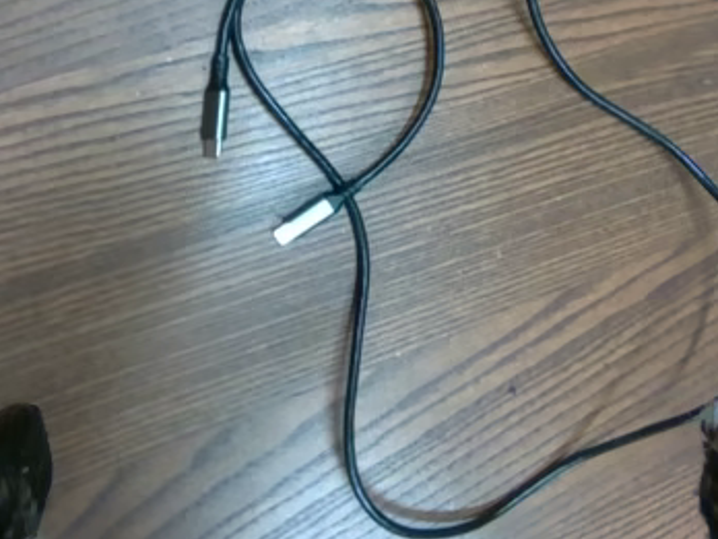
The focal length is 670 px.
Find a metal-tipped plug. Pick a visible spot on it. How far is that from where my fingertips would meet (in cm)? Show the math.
Where the fingertips would meet: at (379, 447), depth ≈ 9.5 cm
Metal-tipped plug: at (304, 219), depth ≈ 29.7 cm
Ahead = object depth - fingertip depth = 29.7 - 9.5 = 20.2 cm
Right of the fingertips ≈ -3.5 cm
Down from the fingertips ≈ -2.9 cm
Straight-line distance = √(ahead² + right² + down²) = √(20.2² + (-3.5)² + (-2.9)²) = 20.7 cm
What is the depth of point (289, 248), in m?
0.302
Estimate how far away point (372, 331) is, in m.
0.315
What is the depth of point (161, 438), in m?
0.291
